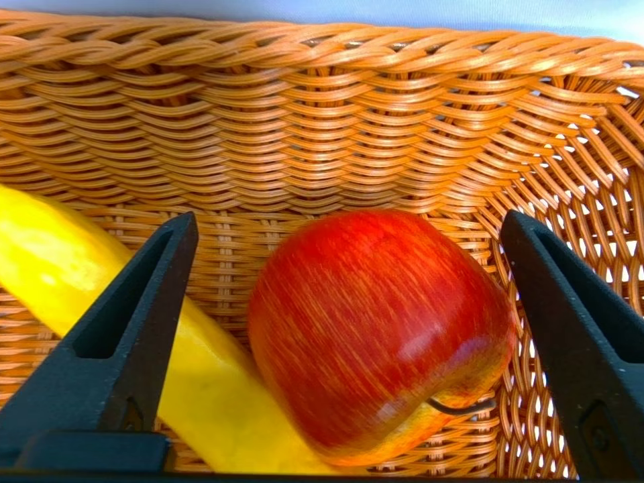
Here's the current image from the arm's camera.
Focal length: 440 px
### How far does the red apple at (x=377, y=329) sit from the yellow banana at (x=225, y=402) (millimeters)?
~63 mm

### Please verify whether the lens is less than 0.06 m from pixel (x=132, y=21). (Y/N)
N.

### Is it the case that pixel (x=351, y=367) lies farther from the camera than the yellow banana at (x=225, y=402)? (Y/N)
N.

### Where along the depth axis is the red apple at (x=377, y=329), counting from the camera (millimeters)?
That's 116 mm.

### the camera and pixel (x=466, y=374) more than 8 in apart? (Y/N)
N.

